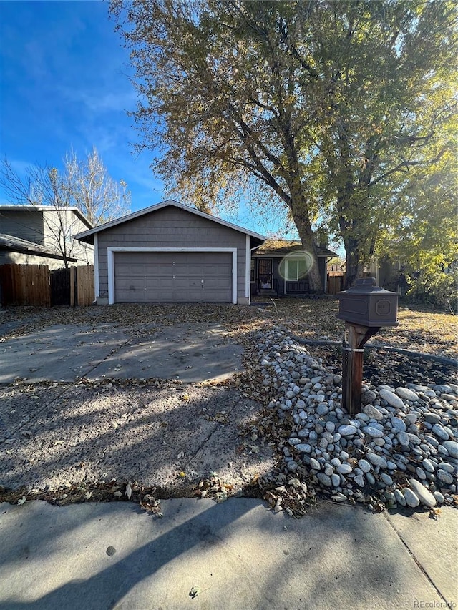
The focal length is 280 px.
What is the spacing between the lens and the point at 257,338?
5445mm

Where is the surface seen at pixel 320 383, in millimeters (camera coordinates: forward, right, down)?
(3062, 993, 850)

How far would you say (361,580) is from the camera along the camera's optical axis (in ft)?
4.62

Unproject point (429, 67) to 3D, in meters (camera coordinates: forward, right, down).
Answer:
(9.14, 6.47, -7.66)

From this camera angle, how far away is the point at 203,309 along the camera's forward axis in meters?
9.52

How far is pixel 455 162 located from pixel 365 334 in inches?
389

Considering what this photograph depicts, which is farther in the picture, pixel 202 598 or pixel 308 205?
pixel 308 205

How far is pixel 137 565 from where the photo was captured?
146cm

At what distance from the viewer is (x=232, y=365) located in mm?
4227

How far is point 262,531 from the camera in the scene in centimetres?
166

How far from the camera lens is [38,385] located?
3529 millimetres

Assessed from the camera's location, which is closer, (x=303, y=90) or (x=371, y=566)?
(x=371, y=566)

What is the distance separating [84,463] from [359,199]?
1117 cm

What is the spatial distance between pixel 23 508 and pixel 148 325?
17.3 feet

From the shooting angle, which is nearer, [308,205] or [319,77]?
[319,77]

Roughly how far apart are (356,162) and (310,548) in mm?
11967

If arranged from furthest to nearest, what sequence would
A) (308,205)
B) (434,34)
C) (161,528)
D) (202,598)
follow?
(308,205)
(434,34)
(161,528)
(202,598)

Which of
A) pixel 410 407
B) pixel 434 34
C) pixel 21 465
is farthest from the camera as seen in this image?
pixel 434 34

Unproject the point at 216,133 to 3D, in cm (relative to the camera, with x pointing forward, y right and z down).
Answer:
(1173, -52, -711)

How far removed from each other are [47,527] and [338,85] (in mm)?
12743

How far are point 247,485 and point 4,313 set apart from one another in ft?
34.0

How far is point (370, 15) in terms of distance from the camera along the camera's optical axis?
9508 millimetres

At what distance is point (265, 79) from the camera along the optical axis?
10211 mm
